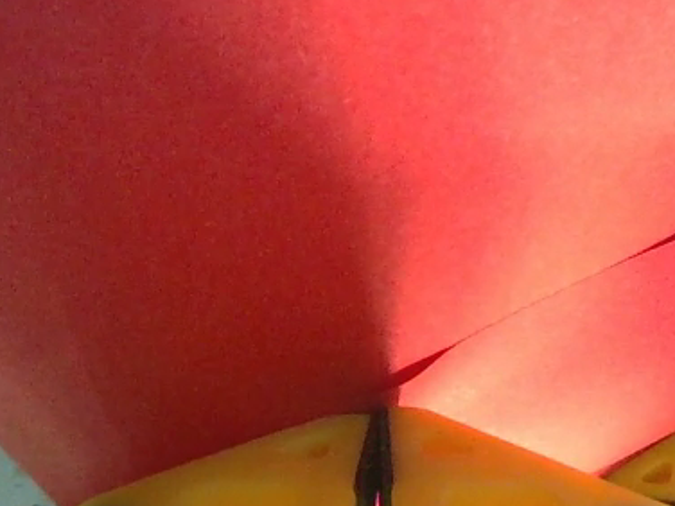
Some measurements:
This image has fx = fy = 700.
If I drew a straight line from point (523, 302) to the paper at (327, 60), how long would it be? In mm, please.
Roughly 50 mm.
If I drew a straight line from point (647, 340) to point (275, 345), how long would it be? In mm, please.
Roughly 73 mm.
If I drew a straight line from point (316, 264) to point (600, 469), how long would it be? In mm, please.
Roughly 99 mm.
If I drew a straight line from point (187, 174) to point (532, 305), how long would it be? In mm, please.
Roughly 56 mm.
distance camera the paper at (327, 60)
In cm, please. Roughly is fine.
Depth: 6 cm.
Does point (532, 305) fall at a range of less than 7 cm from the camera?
Nope.
